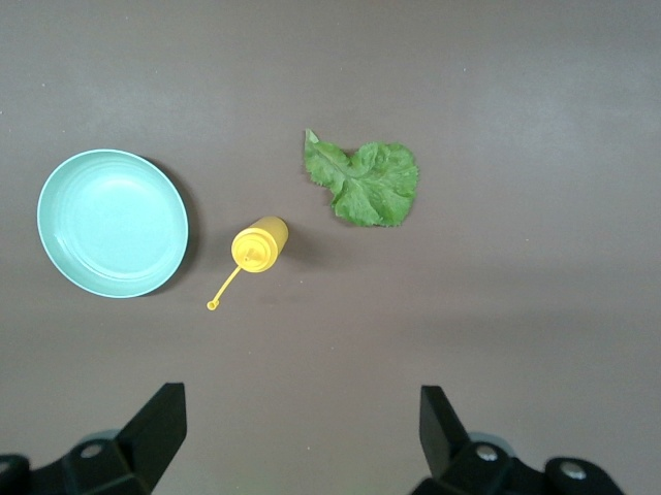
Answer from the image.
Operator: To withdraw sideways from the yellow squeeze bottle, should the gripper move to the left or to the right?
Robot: right
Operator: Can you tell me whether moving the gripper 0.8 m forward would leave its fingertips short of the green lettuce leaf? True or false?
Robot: false
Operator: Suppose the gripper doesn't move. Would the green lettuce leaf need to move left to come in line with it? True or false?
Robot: true
